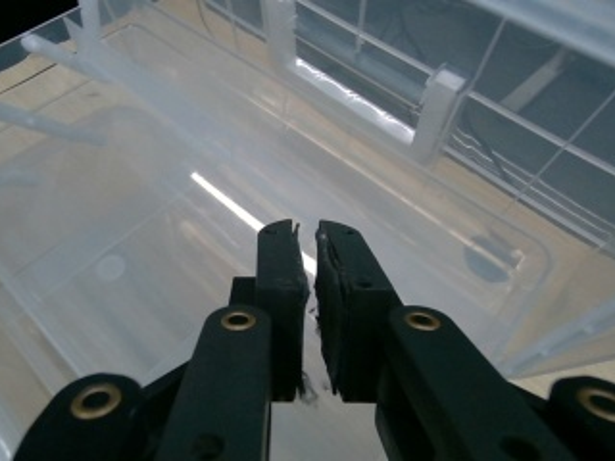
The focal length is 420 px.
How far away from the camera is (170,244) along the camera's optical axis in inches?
14.42

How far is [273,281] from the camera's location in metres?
0.081

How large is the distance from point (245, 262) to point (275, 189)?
3.32 inches

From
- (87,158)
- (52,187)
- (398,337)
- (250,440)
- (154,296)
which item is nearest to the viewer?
(250,440)

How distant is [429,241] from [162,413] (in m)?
0.354

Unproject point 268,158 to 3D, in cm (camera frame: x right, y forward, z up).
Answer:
(-4.1, 42.8, 7.4)

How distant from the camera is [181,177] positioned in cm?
40.6

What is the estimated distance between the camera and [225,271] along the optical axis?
0.358m

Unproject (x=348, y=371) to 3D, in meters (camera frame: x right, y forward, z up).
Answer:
(0.008, 0.081, -0.027)

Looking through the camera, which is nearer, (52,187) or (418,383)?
(418,383)

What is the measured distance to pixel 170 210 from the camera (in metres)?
0.385

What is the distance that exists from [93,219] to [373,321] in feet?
1.165

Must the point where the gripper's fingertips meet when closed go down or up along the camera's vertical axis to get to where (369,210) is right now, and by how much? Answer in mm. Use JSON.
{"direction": "up", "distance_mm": 26}

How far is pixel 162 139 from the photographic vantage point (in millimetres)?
431

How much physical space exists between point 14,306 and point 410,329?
35.7 cm

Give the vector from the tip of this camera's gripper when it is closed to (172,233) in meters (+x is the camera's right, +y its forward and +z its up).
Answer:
(-0.122, 0.260, 0.004)

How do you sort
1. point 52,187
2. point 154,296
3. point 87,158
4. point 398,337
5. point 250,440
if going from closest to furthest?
point 250,440 < point 398,337 < point 154,296 < point 52,187 < point 87,158

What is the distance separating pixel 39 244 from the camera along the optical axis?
13.38 inches

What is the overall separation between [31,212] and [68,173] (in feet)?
0.168

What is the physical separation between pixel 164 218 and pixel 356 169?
0.638 ft

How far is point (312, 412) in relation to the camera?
12.22 inches

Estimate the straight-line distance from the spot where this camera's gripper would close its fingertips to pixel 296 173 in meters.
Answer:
0.315

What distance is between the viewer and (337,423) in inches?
12.16

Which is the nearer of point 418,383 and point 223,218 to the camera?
point 418,383

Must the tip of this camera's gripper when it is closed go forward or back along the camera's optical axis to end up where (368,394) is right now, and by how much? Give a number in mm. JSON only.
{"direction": "back", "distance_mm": 30}

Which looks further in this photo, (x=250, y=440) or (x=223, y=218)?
(x=223, y=218)

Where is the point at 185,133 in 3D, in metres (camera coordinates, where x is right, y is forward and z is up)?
(-0.131, 0.436, 0.104)
